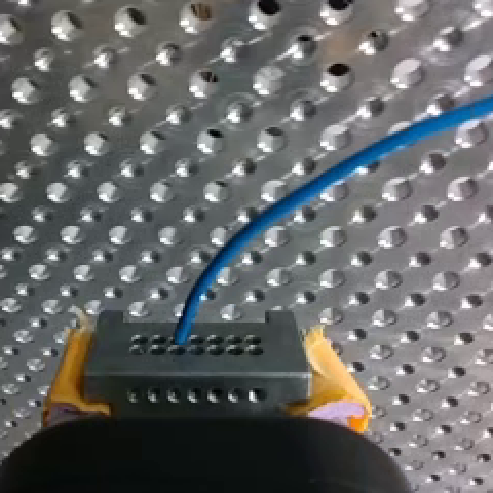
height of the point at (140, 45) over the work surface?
0 millimetres
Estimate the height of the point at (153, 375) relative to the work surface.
114 millimetres
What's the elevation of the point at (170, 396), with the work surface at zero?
114 millimetres
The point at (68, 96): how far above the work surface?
0 millimetres
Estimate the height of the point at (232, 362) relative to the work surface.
108 millimetres
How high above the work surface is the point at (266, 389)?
111 millimetres
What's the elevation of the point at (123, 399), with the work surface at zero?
116 millimetres
